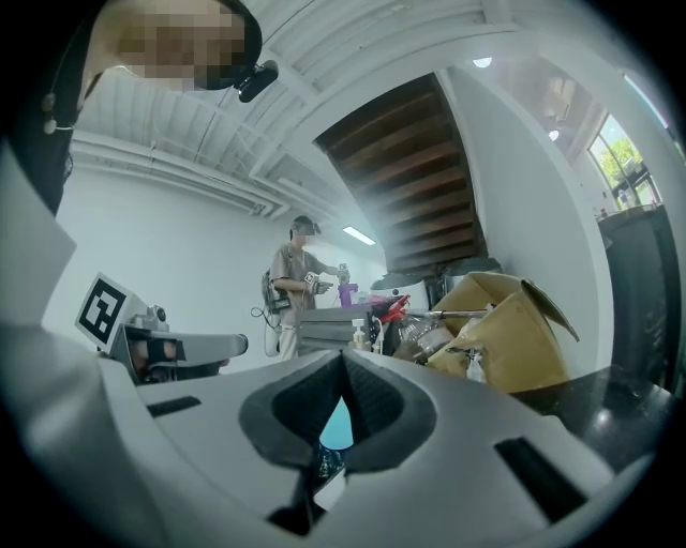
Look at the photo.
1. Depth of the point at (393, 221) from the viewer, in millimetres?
The point at (393, 221) sits about 1860 millimetres away.
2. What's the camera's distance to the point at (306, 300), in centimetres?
I'd say 120.7 centimetres.
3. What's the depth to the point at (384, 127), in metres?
It's 1.181 metres away.
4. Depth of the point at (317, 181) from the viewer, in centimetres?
Somewhere near 197.4 centimetres.
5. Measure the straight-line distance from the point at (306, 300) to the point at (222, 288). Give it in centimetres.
I get 115.1 centimetres.
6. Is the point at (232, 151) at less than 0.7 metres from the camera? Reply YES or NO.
NO
